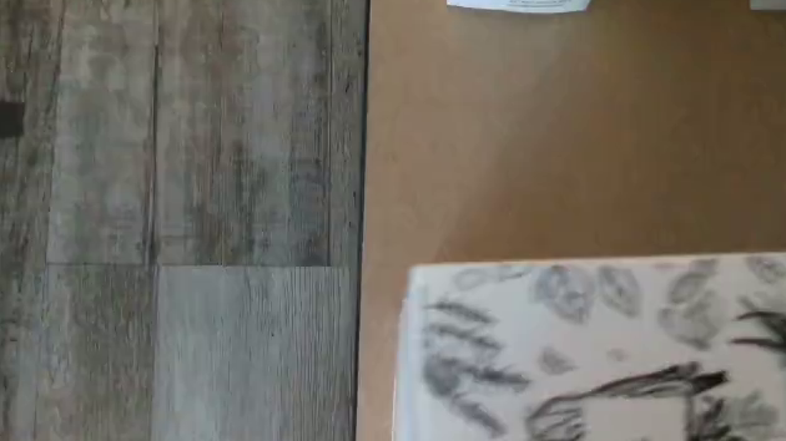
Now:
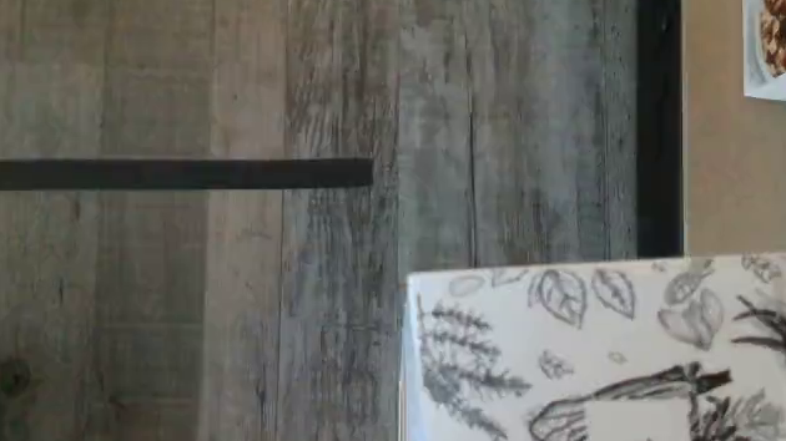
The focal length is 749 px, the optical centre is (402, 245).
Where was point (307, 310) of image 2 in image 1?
out of view
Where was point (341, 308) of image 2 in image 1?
out of view
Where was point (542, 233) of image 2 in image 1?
[242, 197]
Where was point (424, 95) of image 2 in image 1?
[97, 22]
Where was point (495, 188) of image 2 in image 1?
[184, 140]
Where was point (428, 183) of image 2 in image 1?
[95, 133]
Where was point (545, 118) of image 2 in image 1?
[253, 53]
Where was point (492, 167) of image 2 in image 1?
[181, 113]
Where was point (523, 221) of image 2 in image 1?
[218, 182]
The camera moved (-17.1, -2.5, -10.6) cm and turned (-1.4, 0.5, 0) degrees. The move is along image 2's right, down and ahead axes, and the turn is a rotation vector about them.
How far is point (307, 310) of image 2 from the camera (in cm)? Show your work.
In image 1: out of view, so can't triangulate
Estimated depth ~ 46.4 cm
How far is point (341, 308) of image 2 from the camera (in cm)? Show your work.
In image 1: out of view, so can't triangulate
Estimated depth ~ 46.5 cm
